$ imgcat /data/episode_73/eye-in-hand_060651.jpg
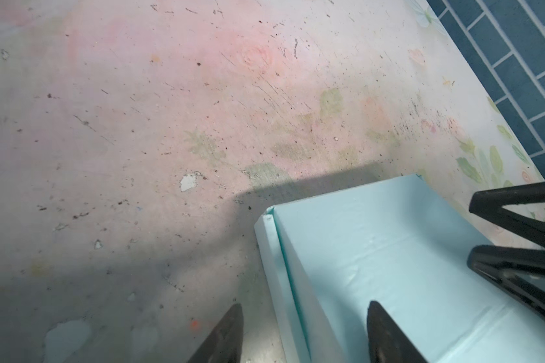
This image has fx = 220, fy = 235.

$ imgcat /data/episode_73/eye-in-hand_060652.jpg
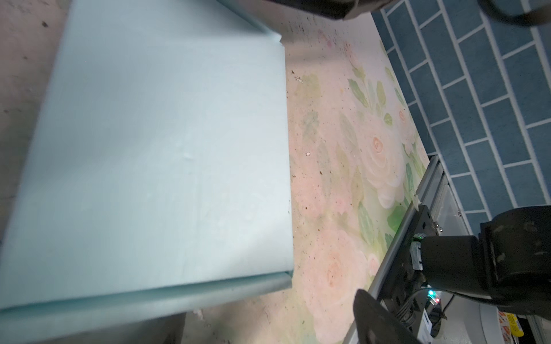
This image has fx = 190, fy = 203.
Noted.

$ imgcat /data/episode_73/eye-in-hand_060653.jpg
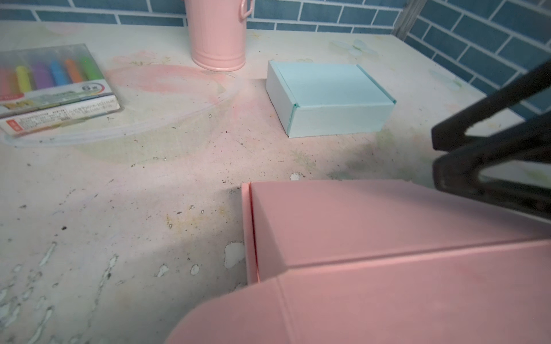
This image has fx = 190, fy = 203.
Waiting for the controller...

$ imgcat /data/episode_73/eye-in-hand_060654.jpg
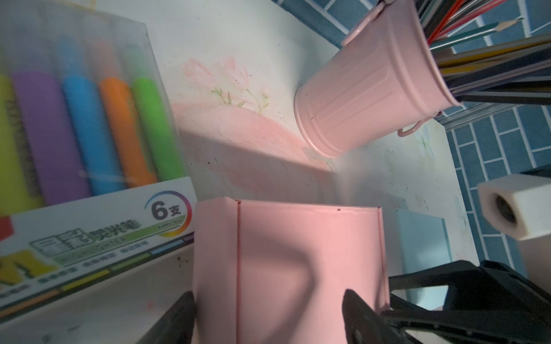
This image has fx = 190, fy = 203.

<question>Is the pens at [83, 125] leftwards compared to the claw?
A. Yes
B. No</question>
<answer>A</answer>
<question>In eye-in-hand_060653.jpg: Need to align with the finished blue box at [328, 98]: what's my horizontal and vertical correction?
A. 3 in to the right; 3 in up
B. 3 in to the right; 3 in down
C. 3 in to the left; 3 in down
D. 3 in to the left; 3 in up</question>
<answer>A</answer>
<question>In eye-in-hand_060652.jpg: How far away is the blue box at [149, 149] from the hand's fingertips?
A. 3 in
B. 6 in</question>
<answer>A</answer>
